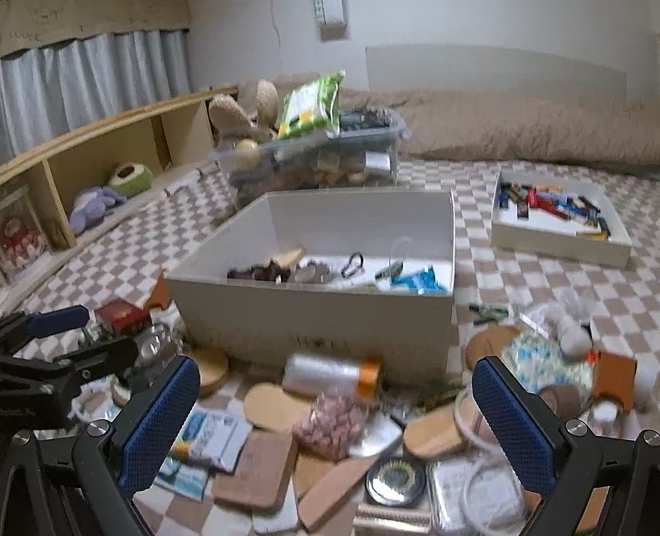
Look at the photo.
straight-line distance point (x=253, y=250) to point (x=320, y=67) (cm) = 107.4
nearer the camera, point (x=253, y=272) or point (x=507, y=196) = point (x=253, y=272)
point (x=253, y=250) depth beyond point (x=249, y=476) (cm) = 29.6
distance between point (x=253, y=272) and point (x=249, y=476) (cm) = 28.8
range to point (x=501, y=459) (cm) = 20.5
